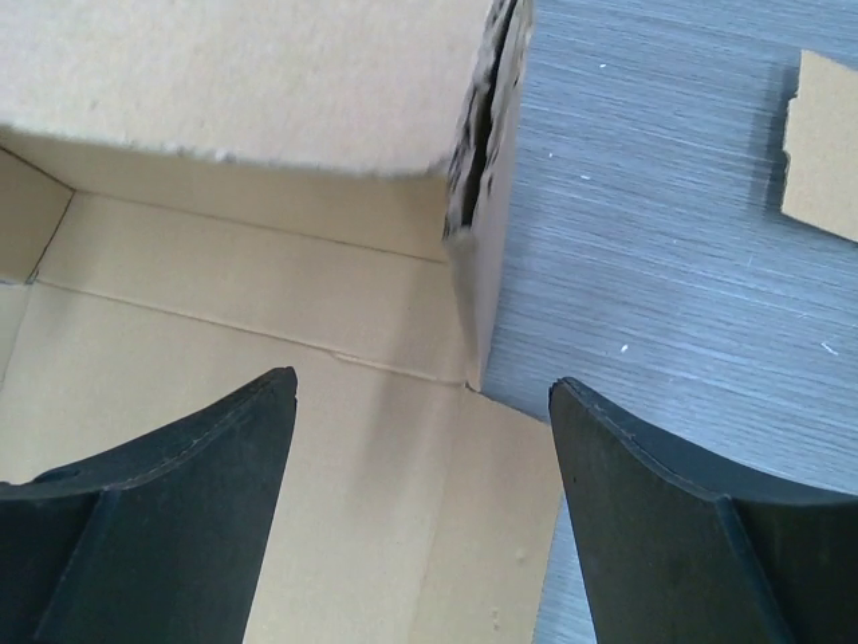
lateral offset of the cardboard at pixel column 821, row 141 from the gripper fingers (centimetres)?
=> Right by 18.6 cm.
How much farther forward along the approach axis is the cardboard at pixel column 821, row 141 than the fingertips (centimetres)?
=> ~14.1 cm.
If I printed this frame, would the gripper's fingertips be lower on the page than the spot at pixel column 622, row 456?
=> No.
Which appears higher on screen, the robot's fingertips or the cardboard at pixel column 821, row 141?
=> The cardboard at pixel column 821, row 141.
